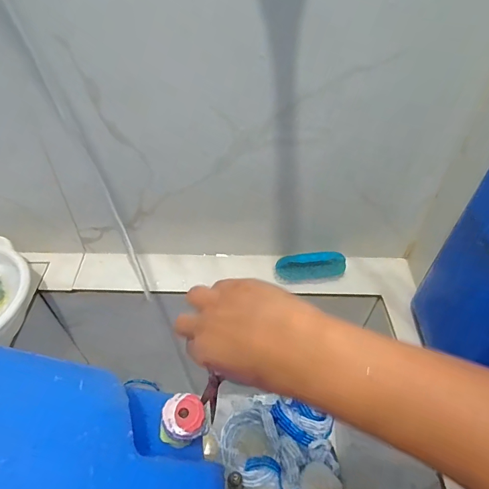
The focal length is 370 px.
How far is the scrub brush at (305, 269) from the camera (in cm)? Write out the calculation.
Edge pixels: (274, 271), (346, 263)
True span parallel to the image plane ≈ 12.5 cm
Span in pixels = √((346 − 274)² + (271 − 263)²) = 72 px
Distance = focal length × true span / span in pixels = 370 × 12.5 / 72 = 64.2 cm
